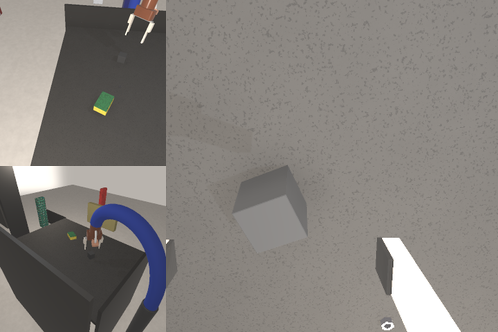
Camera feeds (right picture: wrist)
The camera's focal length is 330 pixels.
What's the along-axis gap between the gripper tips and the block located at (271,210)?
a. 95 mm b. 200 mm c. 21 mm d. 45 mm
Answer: a
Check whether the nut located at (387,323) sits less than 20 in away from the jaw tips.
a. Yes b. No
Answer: a
